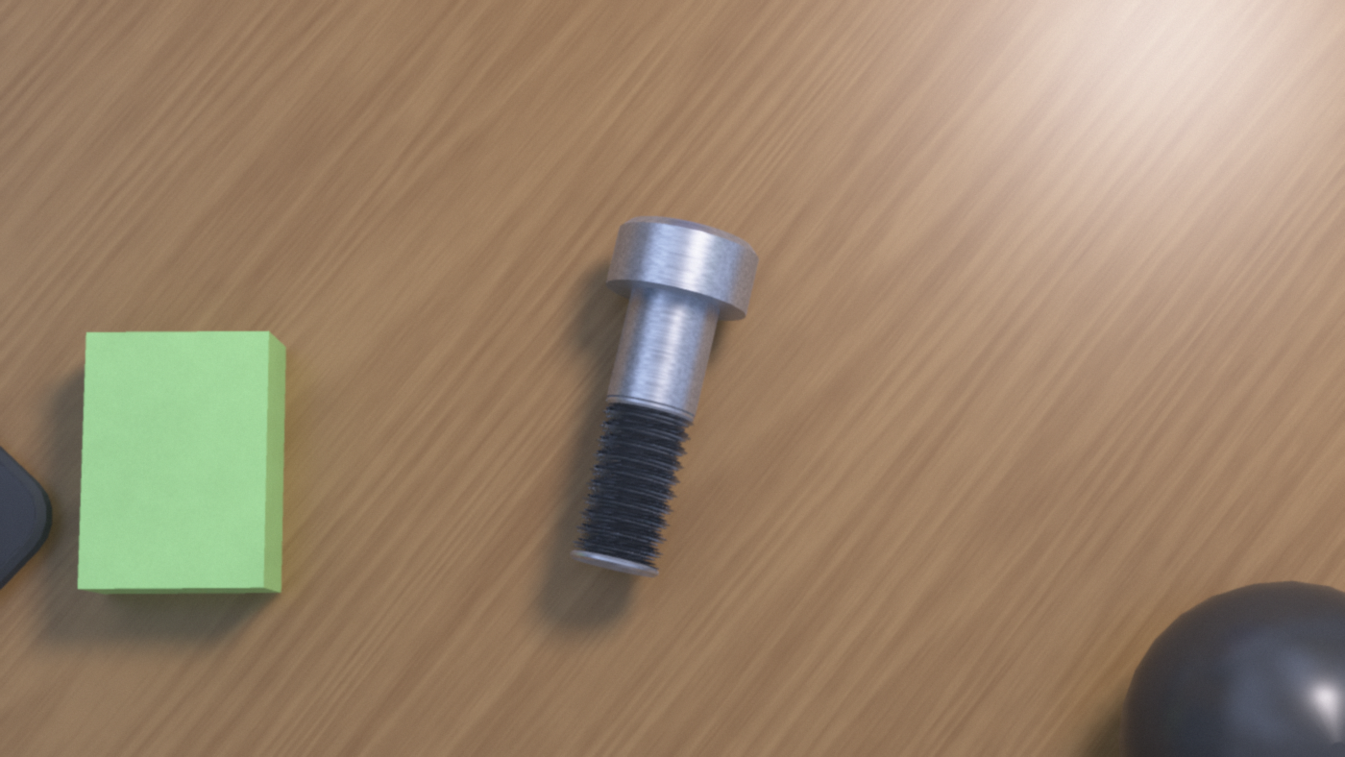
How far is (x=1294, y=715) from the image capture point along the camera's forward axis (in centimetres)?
40.5

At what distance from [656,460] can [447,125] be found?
0.09m

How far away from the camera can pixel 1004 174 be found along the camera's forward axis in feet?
1.60

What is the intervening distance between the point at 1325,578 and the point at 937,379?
0.10 m

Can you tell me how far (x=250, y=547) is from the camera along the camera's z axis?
45.4 centimetres

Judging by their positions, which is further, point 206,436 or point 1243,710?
point 206,436

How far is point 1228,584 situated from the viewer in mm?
474

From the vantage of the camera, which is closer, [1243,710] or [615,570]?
[1243,710]

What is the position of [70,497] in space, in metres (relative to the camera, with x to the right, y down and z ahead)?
(-0.132, 0.026, 0.476)

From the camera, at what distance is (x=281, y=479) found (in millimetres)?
475

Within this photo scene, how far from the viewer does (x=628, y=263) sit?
1.500 feet

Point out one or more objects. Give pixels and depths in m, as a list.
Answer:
- bolt (657,378): 0.455 m

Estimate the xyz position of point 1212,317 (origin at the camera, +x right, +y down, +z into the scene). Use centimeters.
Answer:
(12.0, -1.4, 48.3)

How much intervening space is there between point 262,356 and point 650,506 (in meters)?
0.09

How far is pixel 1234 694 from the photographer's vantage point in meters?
0.41

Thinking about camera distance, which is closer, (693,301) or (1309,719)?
(1309,719)

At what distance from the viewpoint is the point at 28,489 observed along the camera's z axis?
1.537 feet
